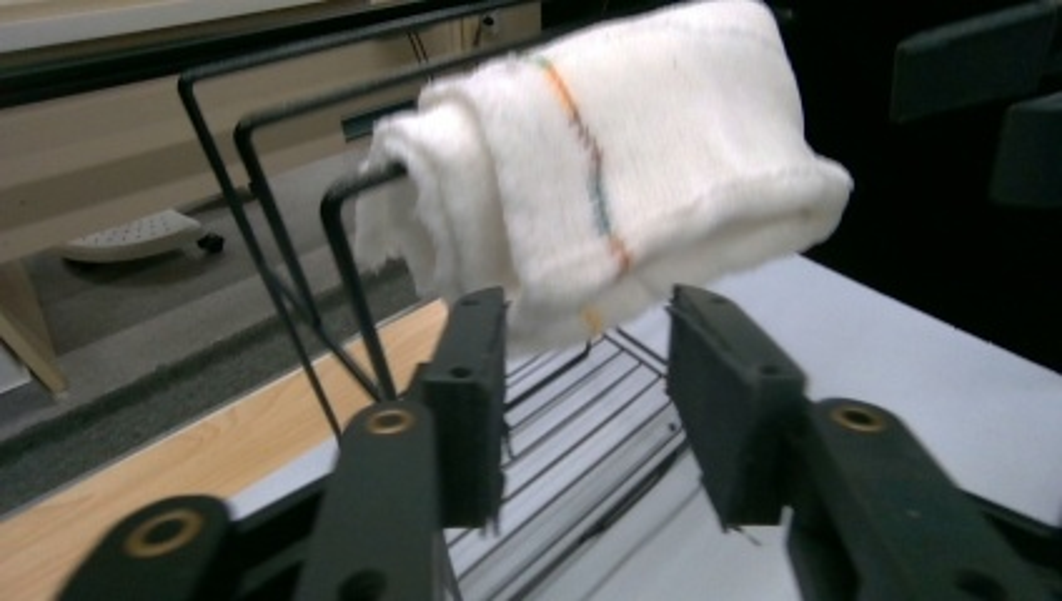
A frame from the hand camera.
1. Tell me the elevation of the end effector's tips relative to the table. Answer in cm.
The tips are 23.3 cm up.
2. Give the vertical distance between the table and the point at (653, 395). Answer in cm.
Its height is 0.0 cm.
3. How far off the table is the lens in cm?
It's 30.8 cm up.
